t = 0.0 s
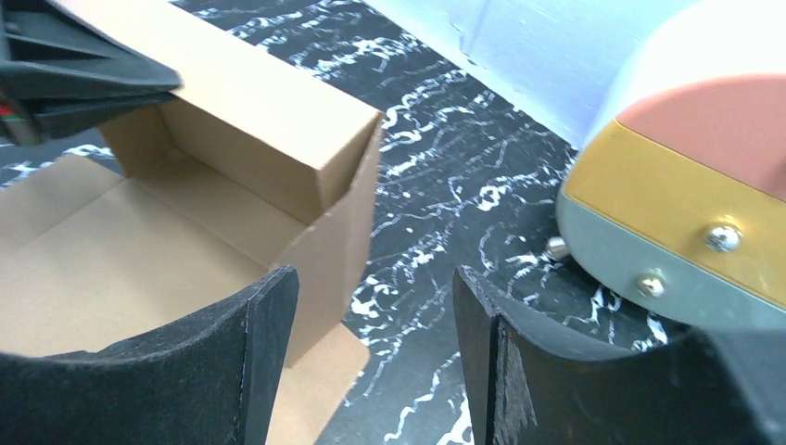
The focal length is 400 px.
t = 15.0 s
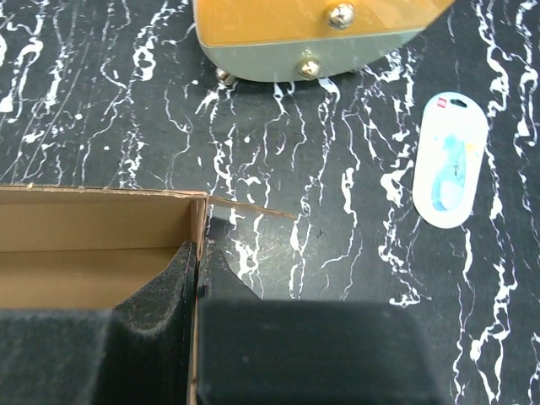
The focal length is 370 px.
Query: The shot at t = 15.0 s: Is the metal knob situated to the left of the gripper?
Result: no
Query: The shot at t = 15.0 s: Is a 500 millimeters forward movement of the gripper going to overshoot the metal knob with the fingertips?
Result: yes
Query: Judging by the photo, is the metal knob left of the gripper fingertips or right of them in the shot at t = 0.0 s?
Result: right
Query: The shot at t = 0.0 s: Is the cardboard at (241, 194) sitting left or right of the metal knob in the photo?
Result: left
